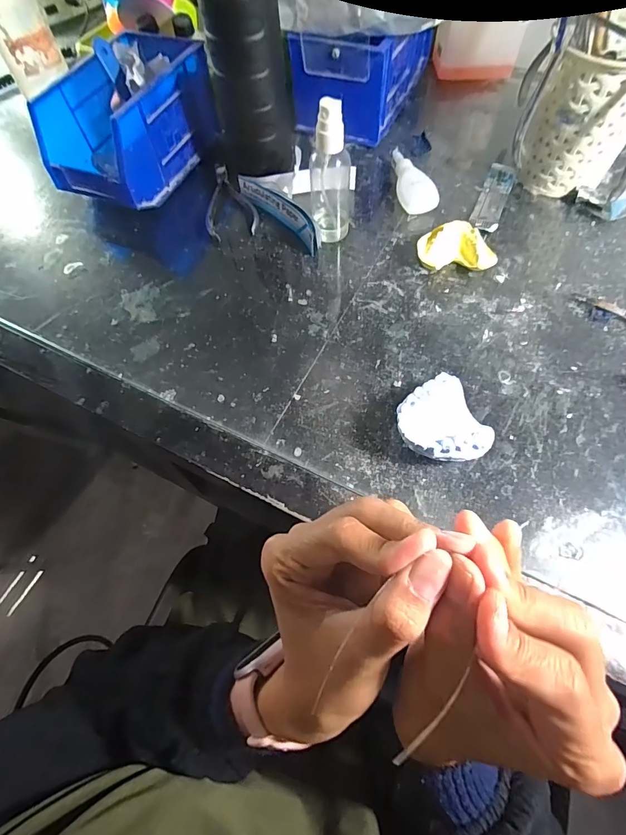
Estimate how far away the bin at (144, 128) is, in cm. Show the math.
Edge pixels: (31, 121), (218, 121)
Actual size ≈ 19.1 cm
Size in the image = 218 - 31 = 187 px
Focal length ≈ 400 px
Distance = focal length · actual size / size in the image = 400 · 19.1 / 187 = 40.9 cm
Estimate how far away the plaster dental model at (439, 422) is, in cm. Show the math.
Edge pixels: (423, 382), (476, 459)
Actual size ≈ 6.4 cm
Size in the image = √((476 - 423)² + (459 - 382)²) = 93 px
Distance = focal length · actual size / size in the image = 400 · 6.4 / 93 = 27.5 cm
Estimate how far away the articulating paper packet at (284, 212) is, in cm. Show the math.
Edge pixels: (240, 177), (319, 246)
Actual size ≈ 10.1 cm
Size in the image = √((319 - 240)² + (246 - 177)²) = 105 px
Distance = focal length · actual size / size in the image = 400 · 10.1 / 105 = 38.5 cm
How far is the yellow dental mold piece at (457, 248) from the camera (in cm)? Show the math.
Edge pixels: (416, 255), (496, 255)
Actual size ≈ 6.9 cm
Size in the image = 496 - 416 = 80 px
Distance = focal length · actual size / size in the image = 400 · 6.9 / 80 = 34.5 cm
